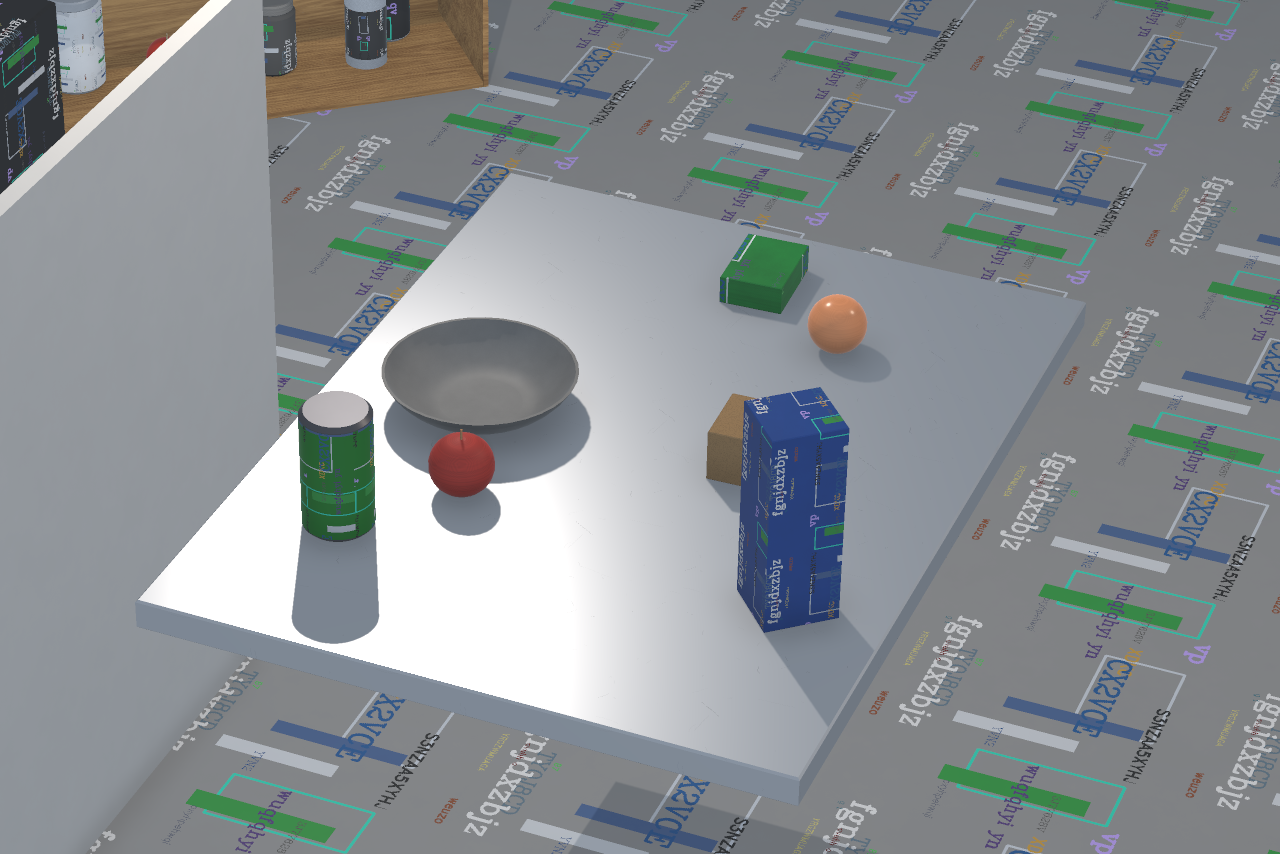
[INFO] the box seen at (764, 273) / the ball seen at (837, 324) distance: 0.13 meters
[INFO] the point at (780, 261) / the bowl seen at (480, 374) distance: 0.33 meters
[INFO] the point at (332, 30) / the point at (390, 133) distance: 0.29 meters
[INFO] the point at (736, 395) / the point at (1033, 654) distance: 0.95 meters
